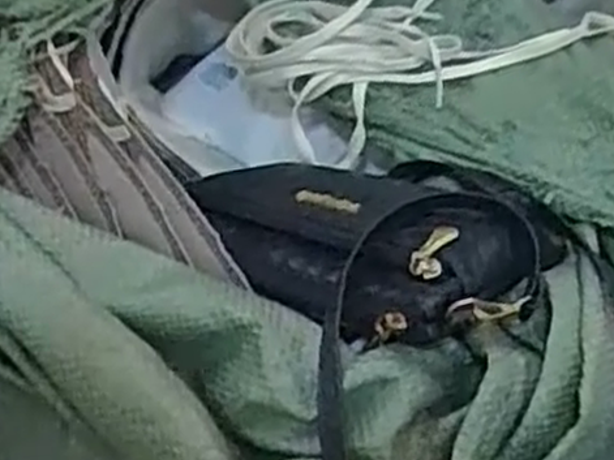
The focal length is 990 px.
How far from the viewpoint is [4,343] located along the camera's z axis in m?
0.460

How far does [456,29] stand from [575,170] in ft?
0.470

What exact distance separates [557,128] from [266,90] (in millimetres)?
193

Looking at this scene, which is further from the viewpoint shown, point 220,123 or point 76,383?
point 220,123

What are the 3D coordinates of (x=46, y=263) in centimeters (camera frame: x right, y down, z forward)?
(-11.9, 1.5, 46.0)

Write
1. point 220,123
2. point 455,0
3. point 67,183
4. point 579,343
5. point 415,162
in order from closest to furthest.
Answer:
point 579,343, point 67,183, point 415,162, point 455,0, point 220,123

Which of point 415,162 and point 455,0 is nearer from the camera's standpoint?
point 415,162

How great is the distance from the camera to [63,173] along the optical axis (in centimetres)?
50.0

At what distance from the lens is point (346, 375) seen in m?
0.433

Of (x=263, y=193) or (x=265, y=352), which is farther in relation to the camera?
(x=263, y=193)

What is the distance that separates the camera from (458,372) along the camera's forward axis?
453mm

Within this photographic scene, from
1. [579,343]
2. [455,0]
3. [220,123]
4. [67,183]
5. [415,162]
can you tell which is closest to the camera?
[579,343]

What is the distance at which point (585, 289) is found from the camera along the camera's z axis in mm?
455

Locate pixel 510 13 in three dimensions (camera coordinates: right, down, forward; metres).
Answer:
(0.129, -0.138, 0.616)

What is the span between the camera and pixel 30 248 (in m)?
0.461

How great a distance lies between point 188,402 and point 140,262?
7.8cm

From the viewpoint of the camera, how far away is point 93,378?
43.9 cm

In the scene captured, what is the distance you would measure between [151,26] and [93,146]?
10.17 inches

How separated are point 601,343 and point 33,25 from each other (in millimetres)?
311

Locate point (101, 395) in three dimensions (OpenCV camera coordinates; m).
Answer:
(-0.090, 0.072, 0.441)

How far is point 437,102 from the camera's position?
605 millimetres

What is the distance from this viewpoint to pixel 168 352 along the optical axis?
1.531ft

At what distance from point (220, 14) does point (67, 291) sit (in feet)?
1.079
